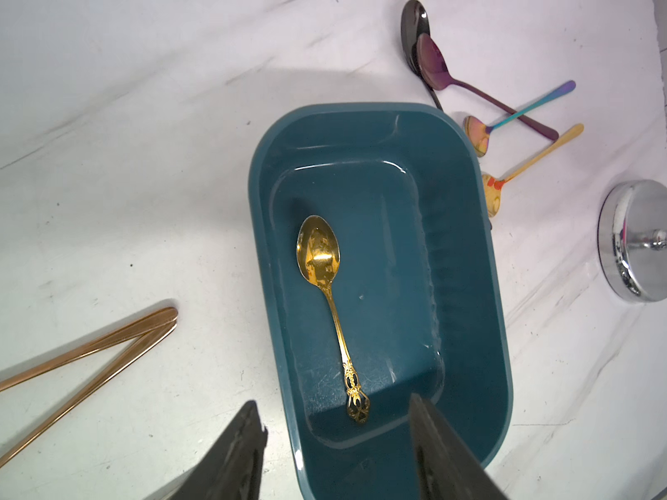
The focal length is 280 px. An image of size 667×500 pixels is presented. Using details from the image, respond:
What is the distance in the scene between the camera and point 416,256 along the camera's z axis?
0.249 meters

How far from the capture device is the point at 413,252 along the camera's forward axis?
0.249 metres

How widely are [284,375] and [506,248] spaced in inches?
10.24

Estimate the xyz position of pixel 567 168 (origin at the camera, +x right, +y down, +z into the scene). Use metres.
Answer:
(0.272, -0.090, 0.332)

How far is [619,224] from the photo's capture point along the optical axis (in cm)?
33.7

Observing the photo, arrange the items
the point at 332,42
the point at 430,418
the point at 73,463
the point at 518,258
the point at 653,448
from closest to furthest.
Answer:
the point at 430,418 → the point at 73,463 → the point at 332,42 → the point at 518,258 → the point at 653,448

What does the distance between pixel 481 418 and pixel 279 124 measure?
0.784ft

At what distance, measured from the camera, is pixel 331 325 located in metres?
0.225

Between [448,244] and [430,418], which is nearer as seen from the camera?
[430,418]

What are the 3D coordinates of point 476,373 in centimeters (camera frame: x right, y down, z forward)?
(11.3, 9.2, 22.4)

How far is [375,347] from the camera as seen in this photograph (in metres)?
0.238

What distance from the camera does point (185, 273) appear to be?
0.638 ft

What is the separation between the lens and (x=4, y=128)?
164 mm

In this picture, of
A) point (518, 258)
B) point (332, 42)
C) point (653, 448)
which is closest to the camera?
point (332, 42)

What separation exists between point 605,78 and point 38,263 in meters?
0.595

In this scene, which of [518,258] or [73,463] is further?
[518,258]

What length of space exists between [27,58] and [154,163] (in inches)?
3.36

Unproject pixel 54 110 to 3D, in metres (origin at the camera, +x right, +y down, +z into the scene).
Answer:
(-0.173, -0.081, 0.172)

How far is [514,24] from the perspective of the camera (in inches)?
12.10

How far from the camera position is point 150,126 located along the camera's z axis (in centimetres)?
18.9

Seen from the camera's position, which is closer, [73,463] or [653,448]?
[73,463]

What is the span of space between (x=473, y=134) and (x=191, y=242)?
10.35 inches

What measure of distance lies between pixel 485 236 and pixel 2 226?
30.5 cm
